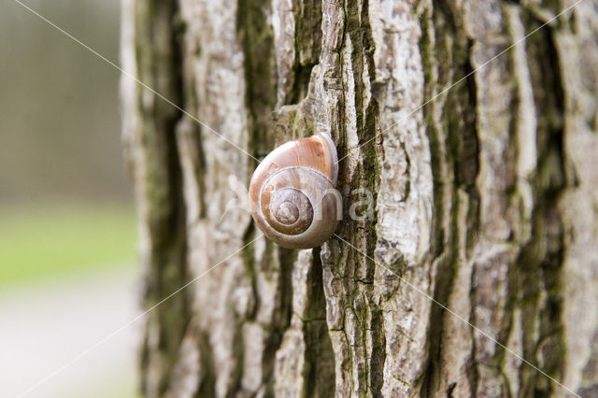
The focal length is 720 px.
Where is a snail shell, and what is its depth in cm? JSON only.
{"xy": [297, 192], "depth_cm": 14.3}
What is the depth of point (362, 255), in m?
0.14
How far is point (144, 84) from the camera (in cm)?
18.6
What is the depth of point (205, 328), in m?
0.19
